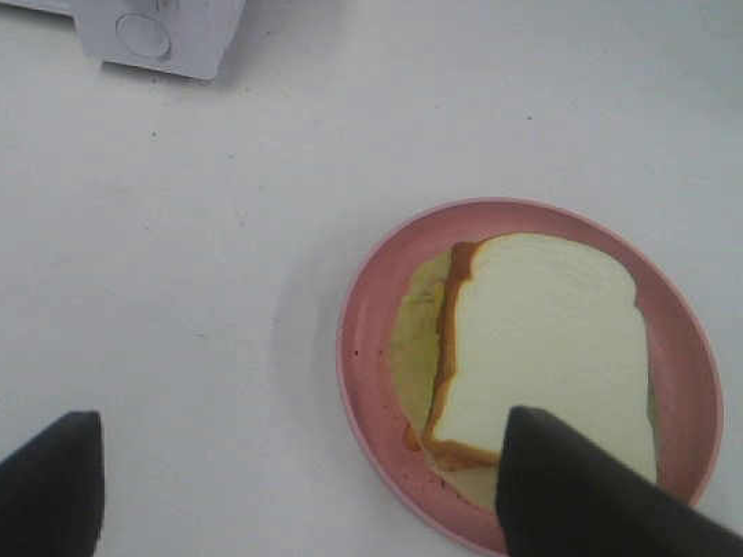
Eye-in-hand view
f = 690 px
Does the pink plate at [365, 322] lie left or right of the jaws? right
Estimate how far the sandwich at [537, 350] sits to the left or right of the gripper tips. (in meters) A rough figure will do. 0.12 m right
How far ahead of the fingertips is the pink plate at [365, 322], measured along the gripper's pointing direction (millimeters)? ~264 mm
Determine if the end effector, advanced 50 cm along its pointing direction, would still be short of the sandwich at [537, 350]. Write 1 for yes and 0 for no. 0
